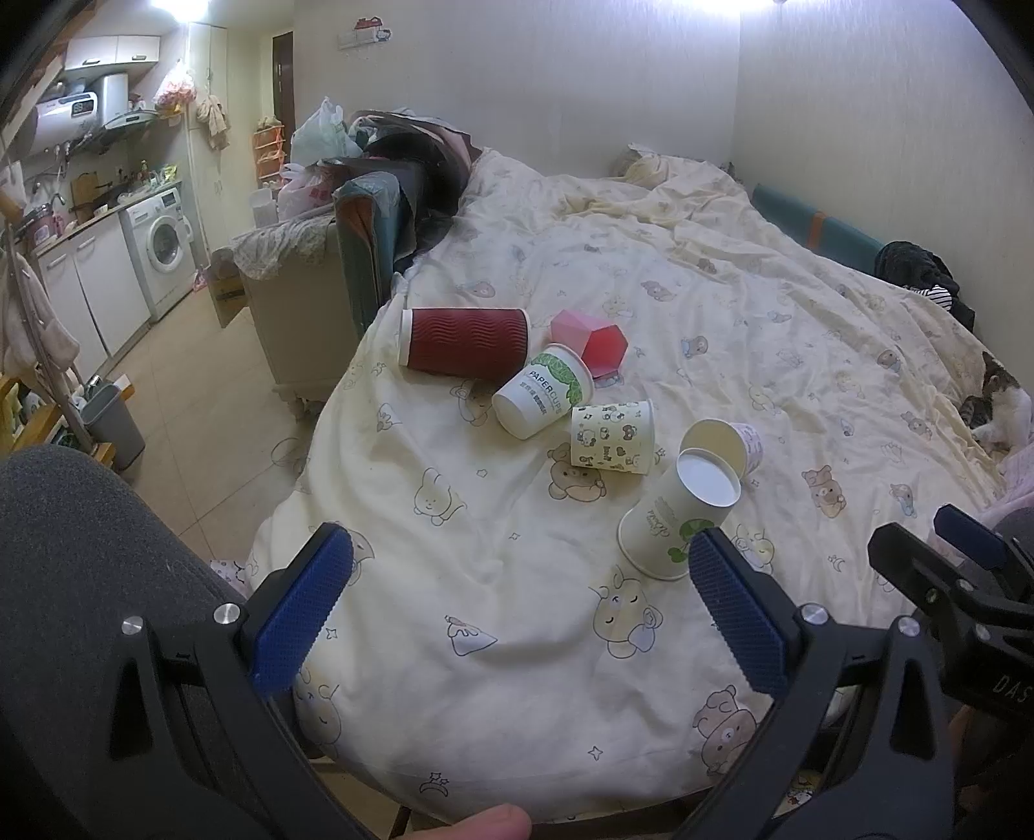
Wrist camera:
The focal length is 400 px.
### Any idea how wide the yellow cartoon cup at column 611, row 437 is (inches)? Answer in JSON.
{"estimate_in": 2.8}

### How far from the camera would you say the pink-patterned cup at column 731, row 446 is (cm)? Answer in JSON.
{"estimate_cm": 31.2}

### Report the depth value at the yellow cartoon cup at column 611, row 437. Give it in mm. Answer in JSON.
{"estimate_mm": 326}

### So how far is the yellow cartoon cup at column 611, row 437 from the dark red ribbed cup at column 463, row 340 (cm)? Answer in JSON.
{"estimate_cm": 17.1}

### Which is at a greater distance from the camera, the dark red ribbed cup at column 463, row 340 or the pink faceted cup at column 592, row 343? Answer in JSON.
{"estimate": "pink faceted cup"}

